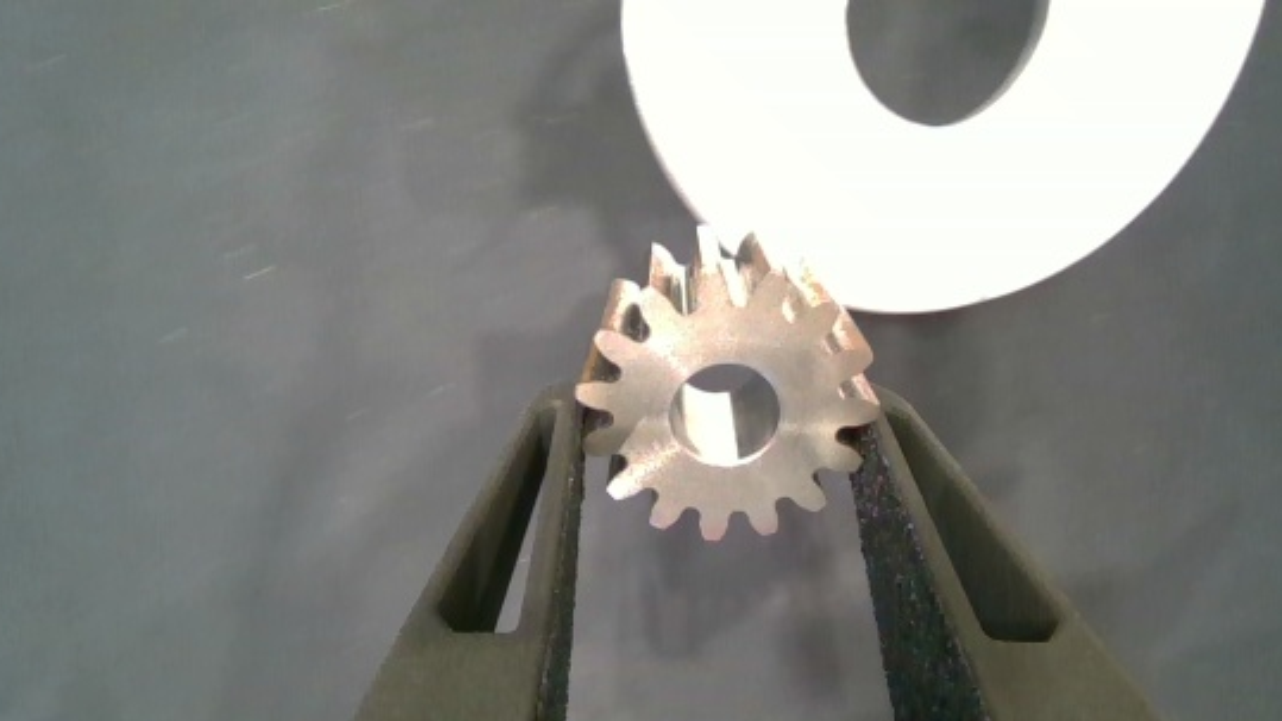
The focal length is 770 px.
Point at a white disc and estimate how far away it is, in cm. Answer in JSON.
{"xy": [935, 143], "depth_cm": 18.4}
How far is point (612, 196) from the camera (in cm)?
19.3
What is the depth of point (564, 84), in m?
0.18
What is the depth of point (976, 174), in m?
0.19
